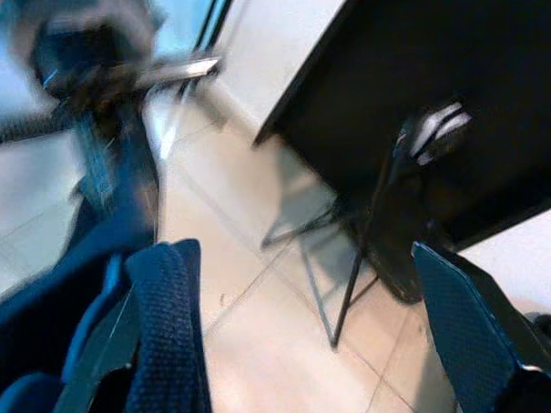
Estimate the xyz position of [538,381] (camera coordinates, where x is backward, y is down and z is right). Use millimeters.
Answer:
(-65, 31, 47)

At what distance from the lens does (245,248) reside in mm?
1225

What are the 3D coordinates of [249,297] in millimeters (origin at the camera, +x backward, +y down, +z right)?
(-1148, 285, -82)

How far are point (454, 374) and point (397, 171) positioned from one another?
0.879 m

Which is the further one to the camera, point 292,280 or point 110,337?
point 292,280

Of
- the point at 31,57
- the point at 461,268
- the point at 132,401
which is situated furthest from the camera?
the point at 31,57

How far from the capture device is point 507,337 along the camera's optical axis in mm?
71

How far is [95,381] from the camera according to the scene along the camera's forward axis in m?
0.063

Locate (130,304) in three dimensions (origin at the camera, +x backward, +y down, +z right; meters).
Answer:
(-0.076, 0.020, -0.030)

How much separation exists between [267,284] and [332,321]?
25.9cm

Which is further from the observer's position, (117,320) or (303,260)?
(303,260)

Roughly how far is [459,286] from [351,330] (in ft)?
4.106

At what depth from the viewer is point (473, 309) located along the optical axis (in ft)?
0.264

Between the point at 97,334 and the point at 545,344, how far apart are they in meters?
0.086

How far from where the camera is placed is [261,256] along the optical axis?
4.059 ft

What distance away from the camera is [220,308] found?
1.095 m

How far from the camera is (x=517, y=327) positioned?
0.073 m

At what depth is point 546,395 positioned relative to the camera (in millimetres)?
67

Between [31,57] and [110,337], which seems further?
[31,57]

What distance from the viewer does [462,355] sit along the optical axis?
0.084 meters

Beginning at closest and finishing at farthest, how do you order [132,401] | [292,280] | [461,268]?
[132,401] < [461,268] < [292,280]
